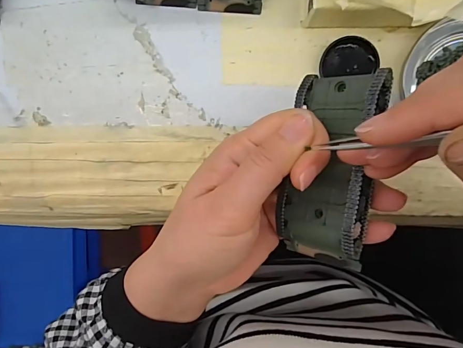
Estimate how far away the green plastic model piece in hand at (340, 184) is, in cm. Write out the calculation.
Edge pixels: (385, 68), (348, 266)
Physical size ≈ 10.4 cm
Size in pixels = √((385 − 348)² + (266 − 68)²) = 201 px
Focal length ≈ 350 px
Distance from the camera = focal length × physical size ÷ size in pixels = 350 × 10.4 ÷ 201 = 18.1 cm
